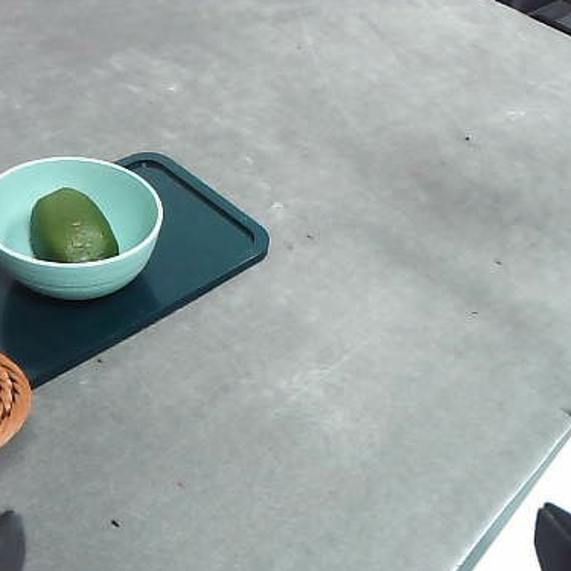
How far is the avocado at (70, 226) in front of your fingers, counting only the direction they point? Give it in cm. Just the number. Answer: 38.3
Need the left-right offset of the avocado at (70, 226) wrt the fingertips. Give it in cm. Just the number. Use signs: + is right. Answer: -15.0
